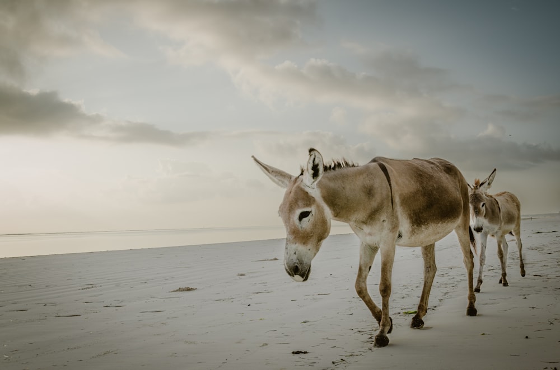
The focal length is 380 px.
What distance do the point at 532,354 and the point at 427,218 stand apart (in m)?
1.79

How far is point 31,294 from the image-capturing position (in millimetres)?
8320

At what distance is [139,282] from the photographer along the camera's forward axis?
30.5ft

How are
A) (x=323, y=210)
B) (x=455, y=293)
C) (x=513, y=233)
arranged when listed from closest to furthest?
(x=323, y=210)
(x=455, y=293)
(x=513, y=233)

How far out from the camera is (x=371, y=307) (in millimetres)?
4465

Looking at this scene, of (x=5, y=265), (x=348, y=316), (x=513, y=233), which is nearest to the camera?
(x=348, y=316)

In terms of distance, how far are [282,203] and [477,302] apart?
4.11 meters

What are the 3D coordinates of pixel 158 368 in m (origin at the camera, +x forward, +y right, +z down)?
(3.67, -1.17, 1.77)

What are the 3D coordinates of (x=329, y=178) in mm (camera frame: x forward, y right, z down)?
(4391, 572, -74)

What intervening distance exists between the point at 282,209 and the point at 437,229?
7.21ft

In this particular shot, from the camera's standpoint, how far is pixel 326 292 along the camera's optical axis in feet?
23.3

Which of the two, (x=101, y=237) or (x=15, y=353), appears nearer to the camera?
(x=15, y=353)

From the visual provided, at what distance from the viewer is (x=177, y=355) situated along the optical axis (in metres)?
4.02

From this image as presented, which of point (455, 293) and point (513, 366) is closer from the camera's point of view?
point (513, 366)

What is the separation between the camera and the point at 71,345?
15.5ft

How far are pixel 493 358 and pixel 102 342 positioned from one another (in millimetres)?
4355

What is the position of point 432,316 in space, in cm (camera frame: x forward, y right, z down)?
(526, 211, 181)

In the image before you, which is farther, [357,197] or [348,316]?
[348,316]

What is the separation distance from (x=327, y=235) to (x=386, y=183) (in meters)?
0.99

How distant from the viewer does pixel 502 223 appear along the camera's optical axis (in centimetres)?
943

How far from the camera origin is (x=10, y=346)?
185 inches

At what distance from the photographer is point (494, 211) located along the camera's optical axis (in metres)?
9.21

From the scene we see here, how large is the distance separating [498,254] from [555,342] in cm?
516
